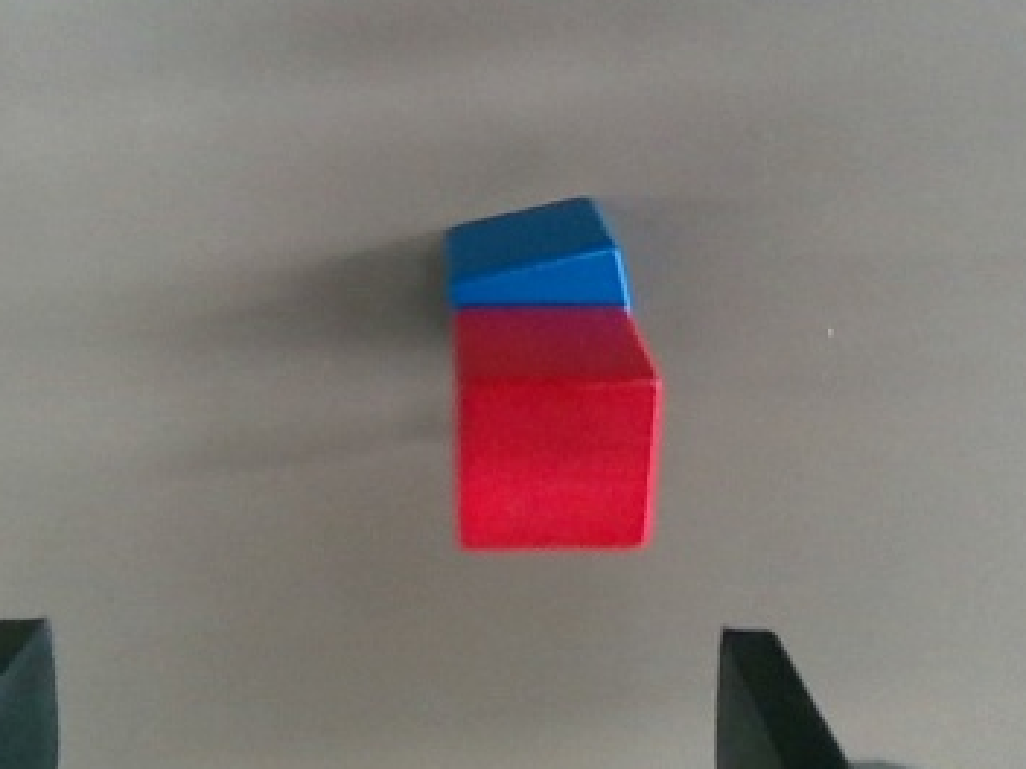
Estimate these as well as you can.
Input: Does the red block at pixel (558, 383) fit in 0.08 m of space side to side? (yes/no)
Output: Yes
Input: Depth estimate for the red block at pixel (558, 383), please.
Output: 277 mm.
